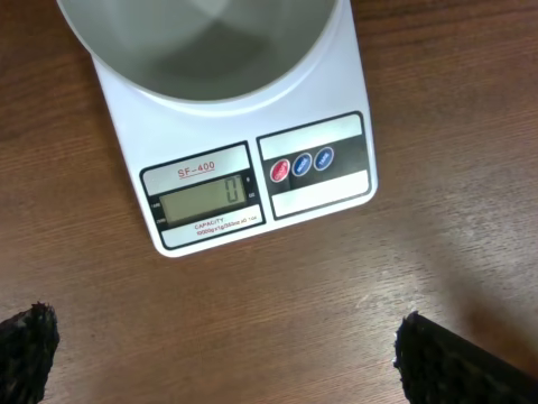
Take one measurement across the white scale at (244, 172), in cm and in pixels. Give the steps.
Actual size ≈ 15.2 cm
Opposite edges: (126, 160), (368, 103)
Apparent size = √((368 - 126)² + (160 - 103)²) = 249 px
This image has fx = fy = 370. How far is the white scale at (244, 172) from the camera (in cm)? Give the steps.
Distance from the camera = focal length · actual size / apparent size = 370 · 15.2 / 249 = 22.6 cm
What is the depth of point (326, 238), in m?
0.261
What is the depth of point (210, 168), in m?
0.223
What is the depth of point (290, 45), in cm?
17.5
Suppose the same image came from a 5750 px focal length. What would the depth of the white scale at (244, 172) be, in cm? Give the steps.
Distance from the camera = focal length · actual size / apparent size = 5750 · 15.2 / 249 = 351.0 cm
